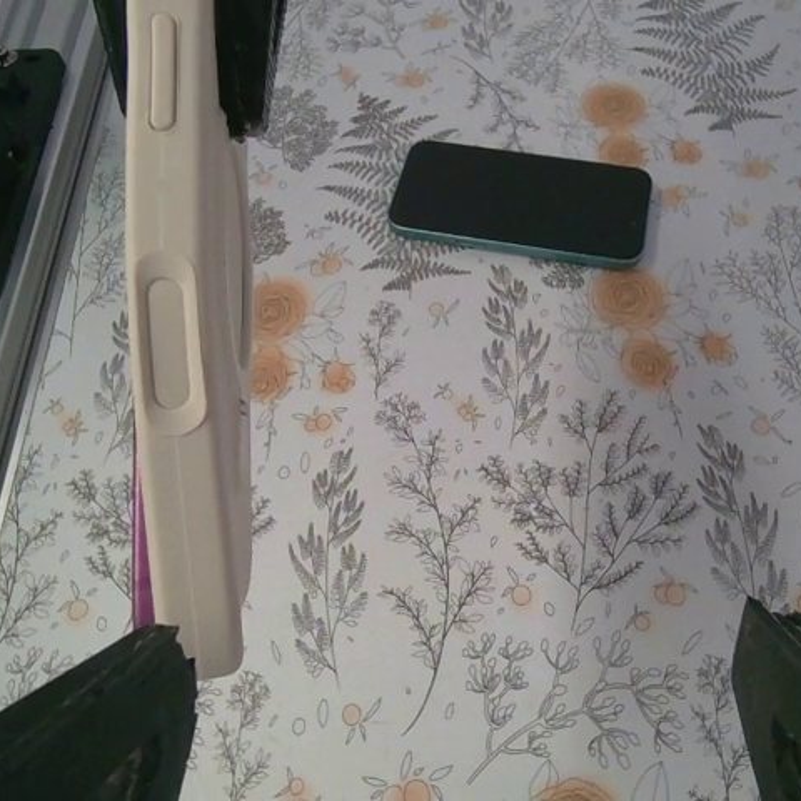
Give the lateral move that would center the gripper on the beige case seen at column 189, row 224. Measure in m.
Left: 0.044 m.
Work out how far left or right the phone seen at column 548, row 207 is from the claw. Measure in m.
Right: 0.036 m.
Work out how far the phone seen at column 548, row 207 is from the camera's viewpoint. Measure in m.
0.412 m.
How far is the beige case in front of your fingers, counting only the direction they point? Measure in m.
0.035 m.
